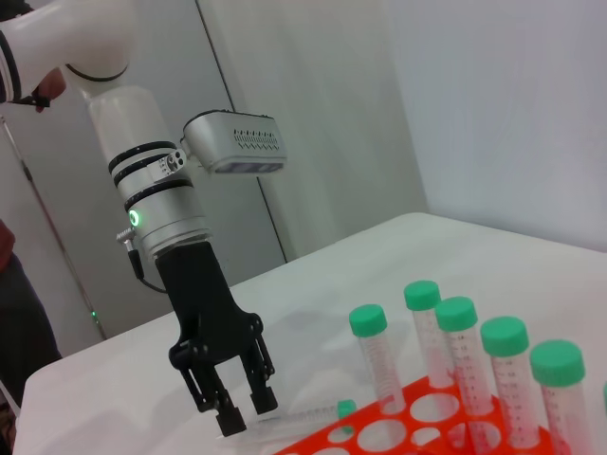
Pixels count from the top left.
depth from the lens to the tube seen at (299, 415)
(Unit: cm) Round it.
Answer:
47 cm
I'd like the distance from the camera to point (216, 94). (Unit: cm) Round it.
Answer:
181 cm
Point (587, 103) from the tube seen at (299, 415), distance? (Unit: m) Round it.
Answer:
0.39 m
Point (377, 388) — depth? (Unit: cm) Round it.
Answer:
31 cm
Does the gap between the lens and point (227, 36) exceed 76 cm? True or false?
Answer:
true
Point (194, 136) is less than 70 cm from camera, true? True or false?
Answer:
true
